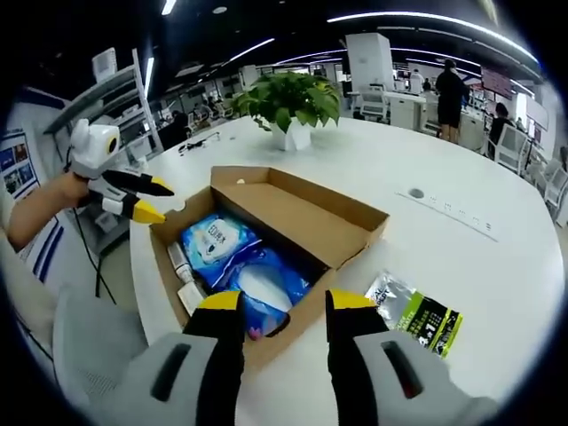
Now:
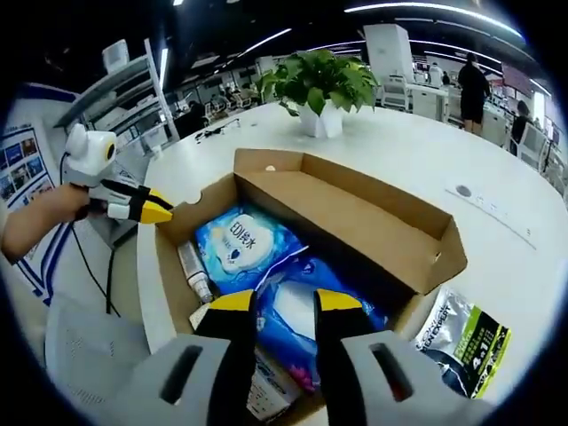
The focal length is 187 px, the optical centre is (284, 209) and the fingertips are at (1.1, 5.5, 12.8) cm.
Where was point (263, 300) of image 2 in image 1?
[230, 279]
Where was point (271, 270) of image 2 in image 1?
[235, 257]
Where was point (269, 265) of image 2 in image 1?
[233, 253]
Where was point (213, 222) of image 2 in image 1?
[195, 226]
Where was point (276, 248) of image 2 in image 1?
[240, 241]
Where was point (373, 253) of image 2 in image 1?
[307, 244]
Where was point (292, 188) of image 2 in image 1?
[255, 198]
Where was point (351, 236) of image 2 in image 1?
[295, 233]
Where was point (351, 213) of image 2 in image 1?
[299, 216]
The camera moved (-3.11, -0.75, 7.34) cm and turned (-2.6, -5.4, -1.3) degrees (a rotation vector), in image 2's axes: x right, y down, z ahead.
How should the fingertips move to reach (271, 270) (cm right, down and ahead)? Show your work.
Same point in image 1: (235, 257)
Lens distortion: small
With the camera's turn undone = (235, 257) rotated by (2.6, 5.4, 1.3) degrees = (253, 246)
Disparity in y = 246 − 270 = -24 px
Pixels from centre = 246 − 209 = 37 px
Depth = (focal length × move down − pixels from centre × move ahead) / disparity = (187 × (-0.75) − 37 × 7.34) / (-24) = (-140.25 − 271.58) / (-24) = -411.83 / (-24) = 17.2 cm
Right of the camera ≈ -1.2 cm
Down from the camera ≈ 5.8 cm
From the fingertips = (right, down, depth) − fingertips = (-1.2, 5.8, 17.2) − (1.1, 5.5, 12.8) = (-2.3, 0.3, 4.4) cm
Between the fingers? no
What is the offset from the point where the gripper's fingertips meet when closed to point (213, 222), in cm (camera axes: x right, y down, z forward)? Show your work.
Same point in image 1: (195, 226)
Lens distortion: small
With the camera's turn undone = (195, 226) rotated by (2.6, 5.4, 1.3) degrees = (216, 215)
Disparity in y = 215 − 222 = -7 px, too small to triangulate
Depth by eye ≈ 28.9 cm
Right of the camera ≈ -11.5 cm
Down from the camera ≈ 2.0 cm
From the fingertips = (right, down, depth) − fingertips = (-11.5, 2.0, 28.9) − (1.1, 5.5, 12.8) = (-12.6, -3.5, 16.1) cm
Between the fingers? no
